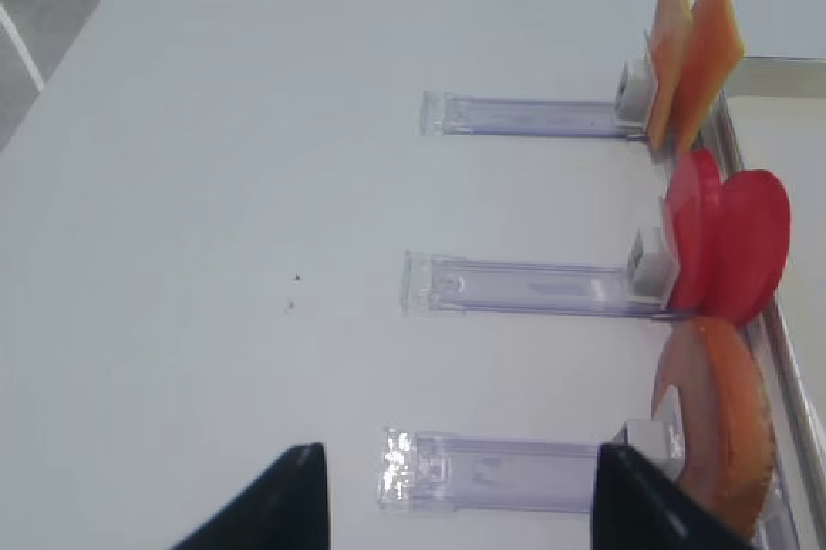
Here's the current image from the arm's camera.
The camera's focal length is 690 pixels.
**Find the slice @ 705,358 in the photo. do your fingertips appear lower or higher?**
In the photo, the fingertips appear lower than the slice @ 705,358.

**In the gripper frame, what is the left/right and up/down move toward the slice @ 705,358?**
To center the slice @ 705,358 on the tool axis, the gripper moves 9.4 cm to the right and 4.2 cm down.

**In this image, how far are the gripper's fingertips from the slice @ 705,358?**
The distance separating the slice @ 705,358 from the fingertips is 16.8 cm.

